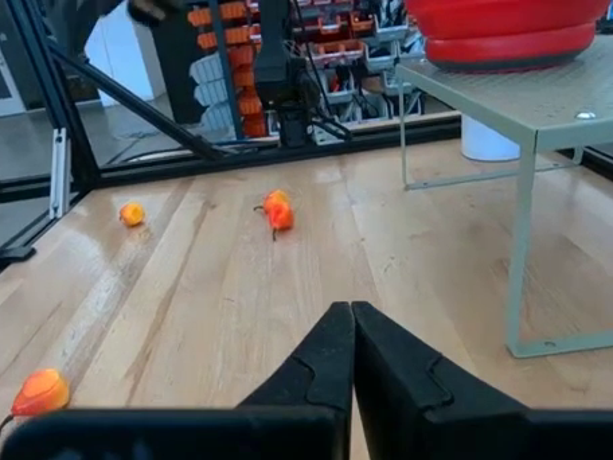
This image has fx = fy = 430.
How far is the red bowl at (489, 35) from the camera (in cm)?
34.8
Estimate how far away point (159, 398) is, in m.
0.302
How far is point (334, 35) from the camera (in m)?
2.315
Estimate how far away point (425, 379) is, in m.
0.065
